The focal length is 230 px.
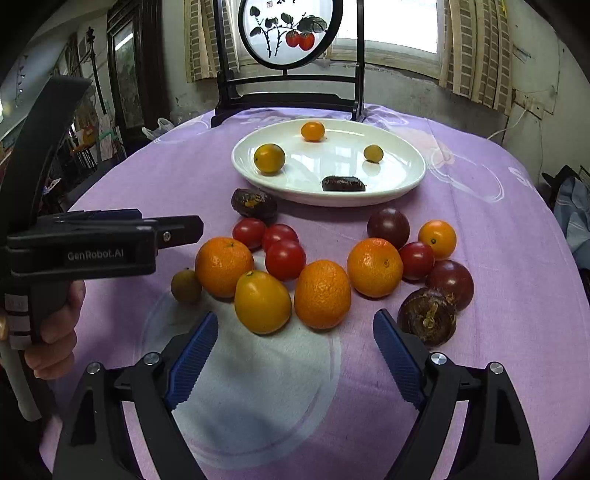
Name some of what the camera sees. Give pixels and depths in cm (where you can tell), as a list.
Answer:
- small yellow fruit (372, 153): 28.2 cm
- yellow tomato (261, 302): 13.3 cm
- kumquat (322, 294): 13.0 cm
- black framed screen stand (288, 99): 44.8 cm
- water chestnut (426, 316)
- white oval plate (405, 177)

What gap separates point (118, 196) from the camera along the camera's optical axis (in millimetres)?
292

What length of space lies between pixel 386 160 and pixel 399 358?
0.964 feet

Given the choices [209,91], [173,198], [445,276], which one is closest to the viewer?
[445,276]

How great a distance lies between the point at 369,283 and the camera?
0.497ft

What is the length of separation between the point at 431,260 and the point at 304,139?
0.288 m

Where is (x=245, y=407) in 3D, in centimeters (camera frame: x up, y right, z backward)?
(-9.8, -3.2, -11.6)

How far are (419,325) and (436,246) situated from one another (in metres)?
0.076

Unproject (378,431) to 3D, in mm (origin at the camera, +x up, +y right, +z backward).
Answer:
(-109, 50, -99)

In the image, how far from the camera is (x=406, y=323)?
130 mm

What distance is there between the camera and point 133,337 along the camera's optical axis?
0.472ft

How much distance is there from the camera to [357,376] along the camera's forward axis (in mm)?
126

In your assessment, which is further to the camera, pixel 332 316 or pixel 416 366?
pixel 332 316

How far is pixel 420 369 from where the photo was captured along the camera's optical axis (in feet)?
0.215

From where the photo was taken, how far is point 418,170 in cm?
23.9

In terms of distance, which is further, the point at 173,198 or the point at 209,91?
the point at 209,91

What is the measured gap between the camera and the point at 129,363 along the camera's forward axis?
128 millimetres

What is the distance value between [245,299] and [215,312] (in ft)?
0.146
